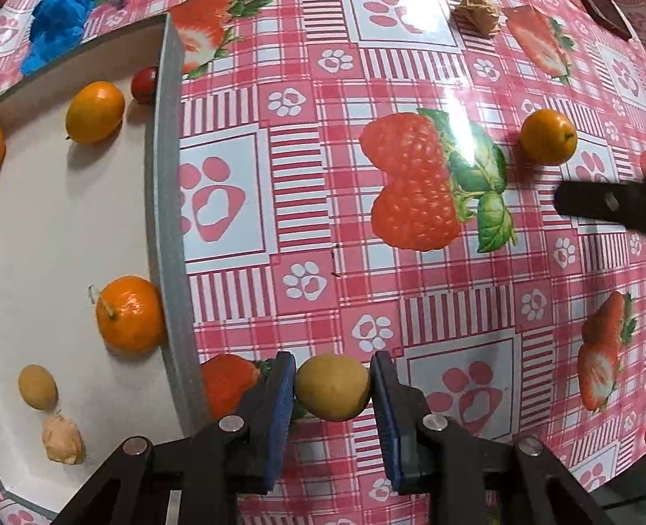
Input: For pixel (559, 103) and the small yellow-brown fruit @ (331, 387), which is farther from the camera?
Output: Pixel (559, 103).
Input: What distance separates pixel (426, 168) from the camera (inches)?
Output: Approximately 6.8 inches.
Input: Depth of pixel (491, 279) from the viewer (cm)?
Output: Approximately 17.1 centimeters.
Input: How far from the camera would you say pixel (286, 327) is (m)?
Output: Approximately 0.166 meters.
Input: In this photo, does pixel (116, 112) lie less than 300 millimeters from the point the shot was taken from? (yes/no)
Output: Yes.
